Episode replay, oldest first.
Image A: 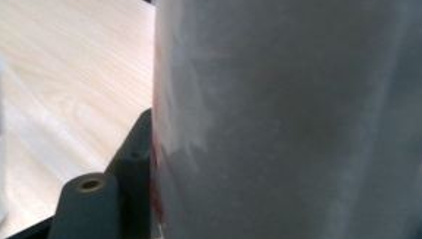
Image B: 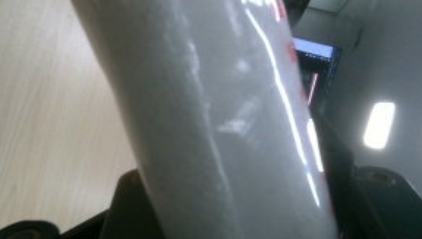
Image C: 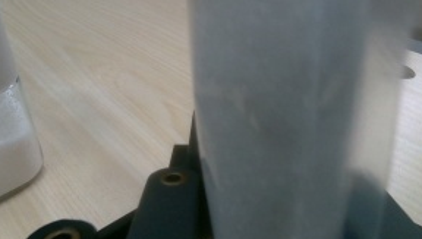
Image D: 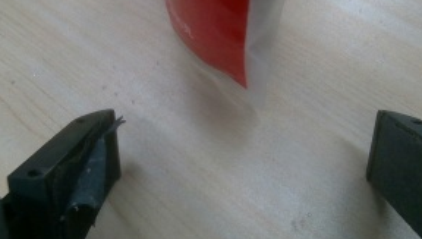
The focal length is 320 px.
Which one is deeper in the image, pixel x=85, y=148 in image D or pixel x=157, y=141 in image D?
Pixel x=157, y=141 in image D.
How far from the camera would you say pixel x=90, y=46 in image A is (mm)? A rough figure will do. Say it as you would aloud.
Four hundred eleven millimetres.
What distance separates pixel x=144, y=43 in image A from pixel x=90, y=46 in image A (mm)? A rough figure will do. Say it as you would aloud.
Eighty-two millimetres.
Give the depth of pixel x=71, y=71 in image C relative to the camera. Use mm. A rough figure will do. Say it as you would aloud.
Three hundred eight millimetres.
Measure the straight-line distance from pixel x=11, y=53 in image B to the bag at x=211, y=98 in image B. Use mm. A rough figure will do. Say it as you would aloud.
Two hundred millimetres.
